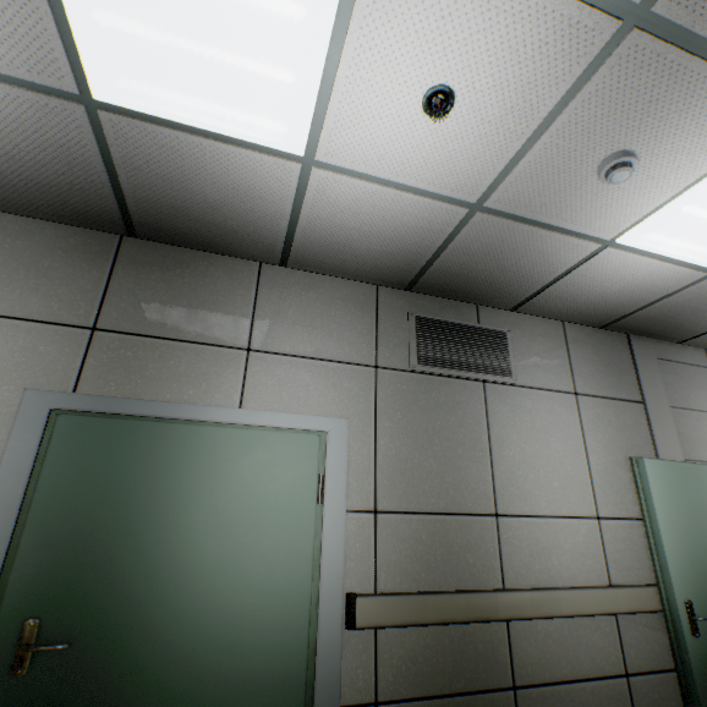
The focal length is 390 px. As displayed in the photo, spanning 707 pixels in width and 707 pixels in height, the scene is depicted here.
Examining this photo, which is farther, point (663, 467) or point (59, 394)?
point (663, 467)

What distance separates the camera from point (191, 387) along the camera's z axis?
96.4 inches

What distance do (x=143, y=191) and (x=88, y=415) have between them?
4.33 feet

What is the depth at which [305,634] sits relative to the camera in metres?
2.14

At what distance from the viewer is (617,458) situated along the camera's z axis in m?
3.26

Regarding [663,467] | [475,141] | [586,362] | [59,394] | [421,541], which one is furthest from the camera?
[586,362]

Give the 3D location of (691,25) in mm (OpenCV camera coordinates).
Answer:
(1236, -1197, 1462)

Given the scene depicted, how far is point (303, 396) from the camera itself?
2.64m

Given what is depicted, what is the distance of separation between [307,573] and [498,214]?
95.2 inches

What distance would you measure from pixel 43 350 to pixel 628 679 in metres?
4.32

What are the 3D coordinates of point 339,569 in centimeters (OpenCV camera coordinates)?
(-8, 129, 230)

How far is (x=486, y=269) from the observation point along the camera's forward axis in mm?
2897

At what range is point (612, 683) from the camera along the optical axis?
2.56 meters

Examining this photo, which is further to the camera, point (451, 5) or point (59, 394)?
point (59, 394)

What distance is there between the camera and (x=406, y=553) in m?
2.47

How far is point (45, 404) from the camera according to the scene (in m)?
2.16

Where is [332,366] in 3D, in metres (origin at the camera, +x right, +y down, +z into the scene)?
(-0.15, 0.10, 2.78)

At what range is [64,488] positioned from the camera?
206 cm

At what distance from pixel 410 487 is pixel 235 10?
2589mm

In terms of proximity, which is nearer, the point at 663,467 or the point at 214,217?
the point at 214,217

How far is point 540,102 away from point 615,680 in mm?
3544

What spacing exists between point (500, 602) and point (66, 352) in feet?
10.2

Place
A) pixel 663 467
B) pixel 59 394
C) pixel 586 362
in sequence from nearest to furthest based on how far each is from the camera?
pixel 59 394
pixel 663 467
pixel 586 362
